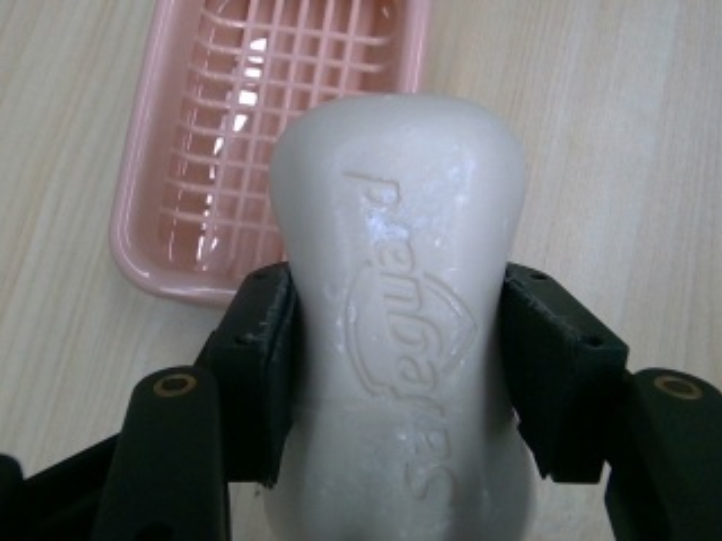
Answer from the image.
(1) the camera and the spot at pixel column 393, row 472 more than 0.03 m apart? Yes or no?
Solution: Yes.
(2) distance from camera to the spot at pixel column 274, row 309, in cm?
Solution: Around 7.8 cm.
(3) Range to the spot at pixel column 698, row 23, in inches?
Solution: The camera is 7.1 in from the spot at pixel column 698, row 23.
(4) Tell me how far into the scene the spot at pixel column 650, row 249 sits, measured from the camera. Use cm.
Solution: Looks like 17.2 cm.
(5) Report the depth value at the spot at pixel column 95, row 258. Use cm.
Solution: 17.3 cm from the camera.
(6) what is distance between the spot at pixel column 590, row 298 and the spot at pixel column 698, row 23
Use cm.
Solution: About 11.0 cm, straight-line.
